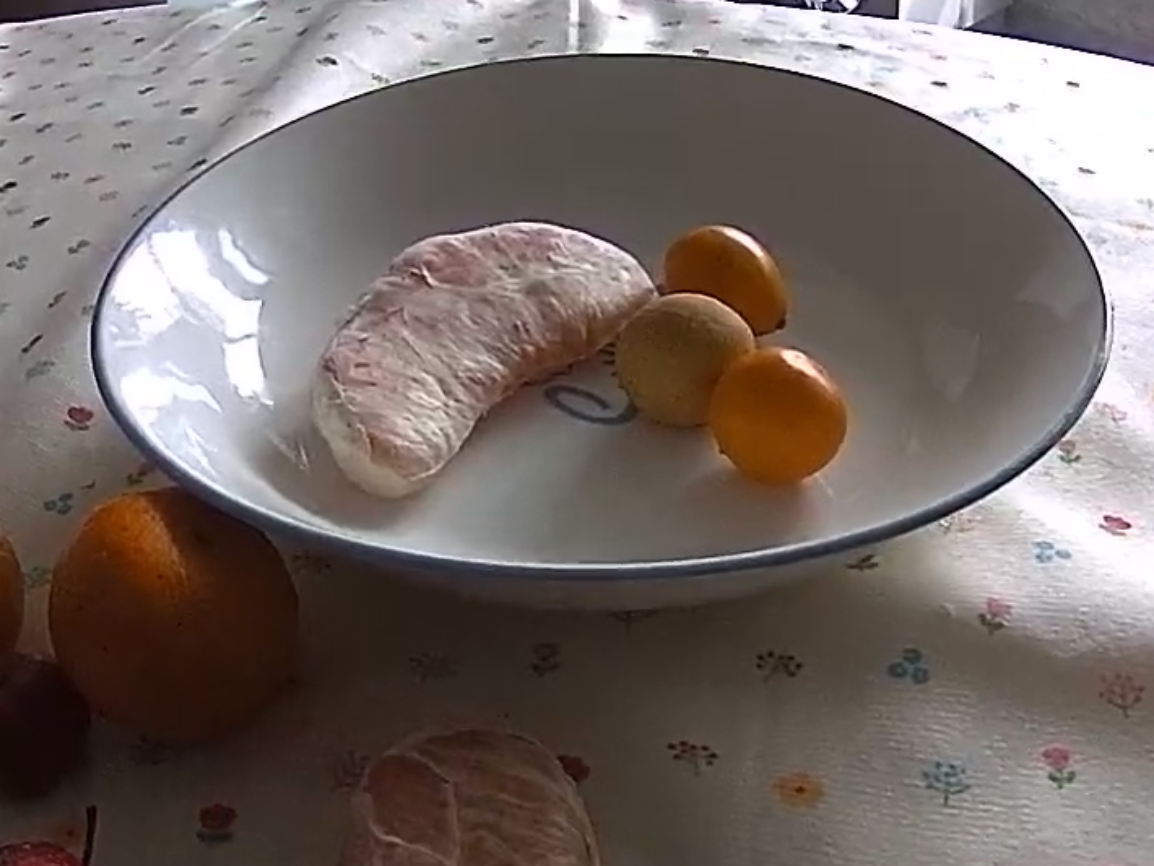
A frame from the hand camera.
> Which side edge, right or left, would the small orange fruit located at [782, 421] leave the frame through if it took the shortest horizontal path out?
Right.
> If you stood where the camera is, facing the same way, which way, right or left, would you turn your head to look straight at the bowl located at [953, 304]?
Right.
